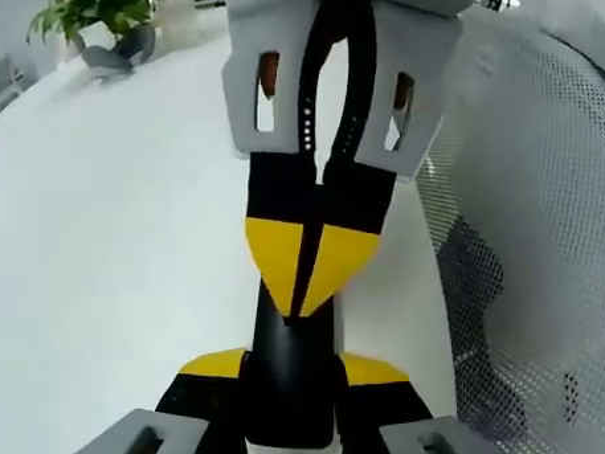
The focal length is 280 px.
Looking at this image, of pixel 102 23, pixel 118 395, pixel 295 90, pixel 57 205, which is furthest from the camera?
pixel 102 23

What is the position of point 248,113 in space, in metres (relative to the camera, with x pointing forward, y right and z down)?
(0.091, -0.019, -0.040)

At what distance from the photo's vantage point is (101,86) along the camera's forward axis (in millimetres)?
385

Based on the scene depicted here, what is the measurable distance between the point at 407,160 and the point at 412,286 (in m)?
0.09

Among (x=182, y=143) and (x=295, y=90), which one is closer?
(x=295, y=90)

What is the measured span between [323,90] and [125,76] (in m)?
0.40

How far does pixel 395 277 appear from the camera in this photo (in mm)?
164

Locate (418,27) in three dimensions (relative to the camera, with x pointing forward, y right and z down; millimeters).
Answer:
(74, 42, -69)

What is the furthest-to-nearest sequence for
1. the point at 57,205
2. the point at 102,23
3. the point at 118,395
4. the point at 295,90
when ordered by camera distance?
the point at 102,23
the point at 57,205
the point at 118,395
the point at 295,90

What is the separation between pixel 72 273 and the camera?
153mm

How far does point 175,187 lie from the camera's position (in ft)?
0.68

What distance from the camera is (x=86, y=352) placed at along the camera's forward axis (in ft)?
0.40

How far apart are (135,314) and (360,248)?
13.5 centimetres

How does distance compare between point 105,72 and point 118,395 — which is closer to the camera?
point 118,395

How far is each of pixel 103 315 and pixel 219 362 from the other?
0.10 m

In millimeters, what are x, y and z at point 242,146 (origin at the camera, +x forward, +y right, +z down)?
(95, -21, -29)

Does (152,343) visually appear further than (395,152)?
Yes

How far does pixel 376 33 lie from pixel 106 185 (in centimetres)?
24.6

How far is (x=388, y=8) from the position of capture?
2.83 inches

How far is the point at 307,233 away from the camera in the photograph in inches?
4.33

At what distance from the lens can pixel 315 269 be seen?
0.11 metres

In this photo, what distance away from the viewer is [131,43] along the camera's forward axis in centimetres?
40.4

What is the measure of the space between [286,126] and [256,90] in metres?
0.02
